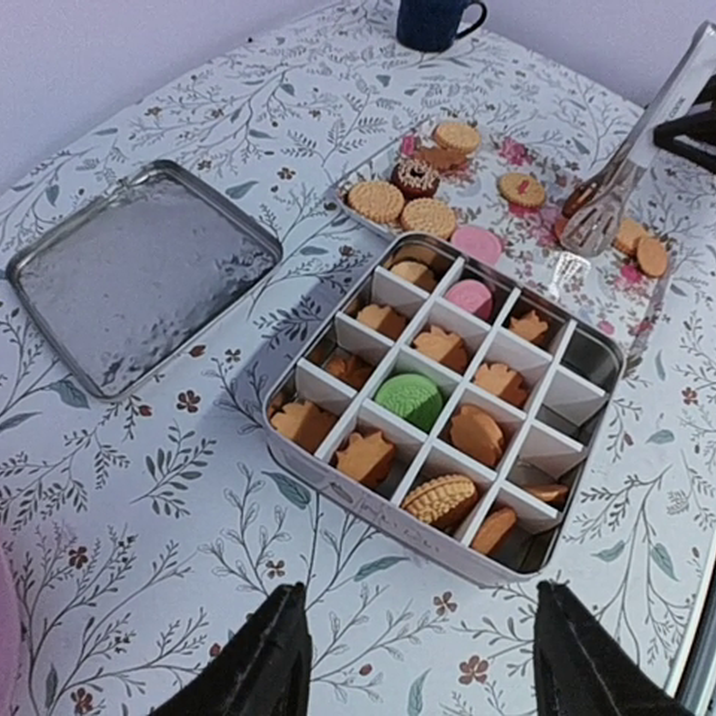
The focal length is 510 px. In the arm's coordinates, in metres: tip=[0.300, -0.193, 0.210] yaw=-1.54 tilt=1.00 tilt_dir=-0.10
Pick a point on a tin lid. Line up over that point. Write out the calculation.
Tin lid: pixel (137, 269)
Where the gripper would land: (353, 621)
Error right in the image ≈ -0.188 m
Error up in the image ≈ 0.235 m
Image right, in the arm's axes = (cos(yaw), sin(yaw)) = (cos(-1.54), sin(-1.54)) = (0.031, -1.000)
Image up, in the arm's axes = (-sin(yaw), cos(yaw)) = (1.000, 0.031)
Move = error right × image right + error up × image up = -0.188 × (0.031, -1.000) + 0.235 × (1.000, 0.031) = (0.229, 0.195) m
Goal = tip + move = (0.300, -0.193) + (0.229, 0.195) = (0.529, 0.002) m
Length of the move = √(0.229² + 0.195²) = 0.301 m
Already lined up (within 0.02 m)? 0.301 ≥ 0.02, so no
